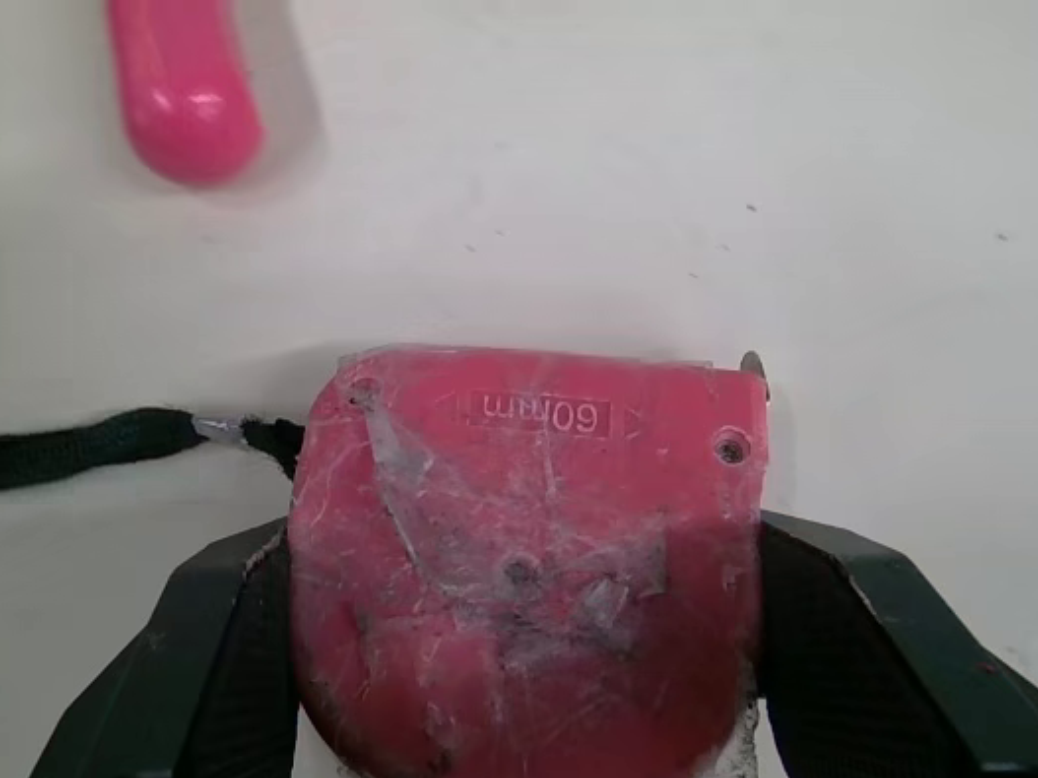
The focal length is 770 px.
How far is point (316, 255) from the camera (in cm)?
11.9
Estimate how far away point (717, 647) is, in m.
0.084
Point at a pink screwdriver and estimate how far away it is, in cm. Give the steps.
Location: (190, 117)
Endpoints: (122, 97), (246, 79)
Apparent size = √((246 - 122)² + (97 - 79)²) = 125 px
Physical size ≈ 1.8 cm
Depth = focal length · physical size / apparent size = 770 · 1.8 / 125 = 11.1 cm
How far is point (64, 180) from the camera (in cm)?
12.4
